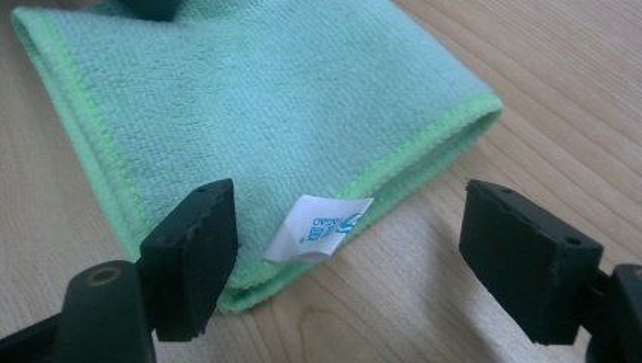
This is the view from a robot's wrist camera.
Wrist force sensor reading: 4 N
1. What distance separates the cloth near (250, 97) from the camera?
around 4.2 in
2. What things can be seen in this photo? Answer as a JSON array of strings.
["folded green cloth", "white label with blue print", "black gripper fingers", "wooden surface"]
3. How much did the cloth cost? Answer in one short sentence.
I can't tell the cloth's price from the photo.
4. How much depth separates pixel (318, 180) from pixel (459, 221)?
around 0.9 in
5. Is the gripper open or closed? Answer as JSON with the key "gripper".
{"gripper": "open"}
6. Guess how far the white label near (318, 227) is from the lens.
around 3.6 in
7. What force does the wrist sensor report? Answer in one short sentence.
The wrist force sensor reads 4 N.
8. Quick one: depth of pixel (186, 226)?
around 2.6 in
